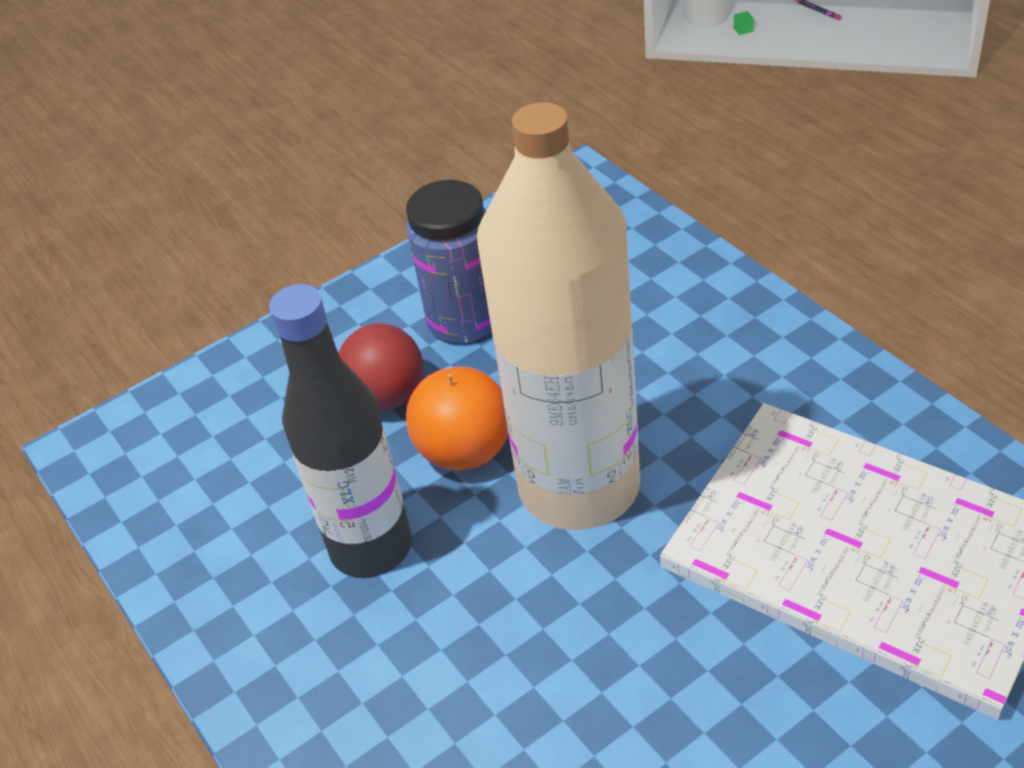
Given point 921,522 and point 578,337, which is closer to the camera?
point 578,337

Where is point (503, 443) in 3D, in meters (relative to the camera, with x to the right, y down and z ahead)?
(-0.006, 0.043, 0.921)

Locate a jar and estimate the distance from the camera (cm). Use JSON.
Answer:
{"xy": [449, 259], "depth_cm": 96.0}

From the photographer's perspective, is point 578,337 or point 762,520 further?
point 762,520

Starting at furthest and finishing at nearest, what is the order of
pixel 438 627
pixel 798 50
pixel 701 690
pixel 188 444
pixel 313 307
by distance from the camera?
pixel 798 50
pixel 188 444
pixel 438 627
pixel 701 690
pixel 313 307

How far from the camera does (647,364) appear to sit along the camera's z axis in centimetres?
99.2

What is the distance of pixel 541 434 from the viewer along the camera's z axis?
822mm

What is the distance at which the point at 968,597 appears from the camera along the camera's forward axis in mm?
803

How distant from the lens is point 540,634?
0.83m

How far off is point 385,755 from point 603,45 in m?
1.94

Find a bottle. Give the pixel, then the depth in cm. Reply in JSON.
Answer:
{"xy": [562, 328], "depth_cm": 74.9}

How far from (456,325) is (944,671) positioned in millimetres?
445

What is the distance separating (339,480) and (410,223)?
240 millimetres

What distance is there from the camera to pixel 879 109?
2.25 metres

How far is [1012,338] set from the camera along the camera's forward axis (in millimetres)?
1841

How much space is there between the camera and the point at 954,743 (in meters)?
0.75

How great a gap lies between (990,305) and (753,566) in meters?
1.21

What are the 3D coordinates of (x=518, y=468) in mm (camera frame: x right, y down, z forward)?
(4, 58, 877)

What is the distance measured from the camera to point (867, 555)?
0.83 metres
